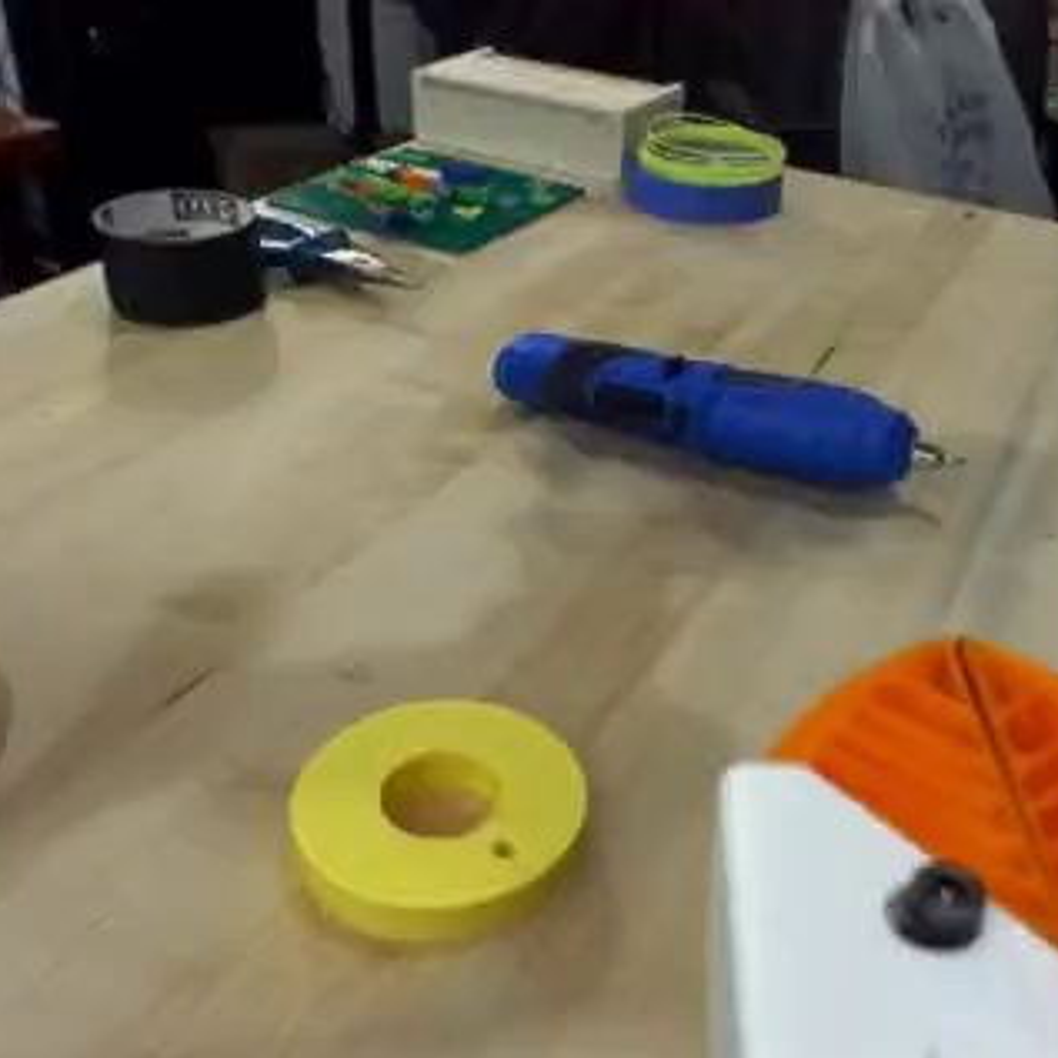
1. longest dimension the blue screwdriver
That's around 9.2 inches.
2. Please check if the blue screwdriver's width goes beyond 0.84 inches.
Yes.
3. Tell me how far into the scene the blue screwdriver sits, measured from the camera.
Roughly 21.4 inches.
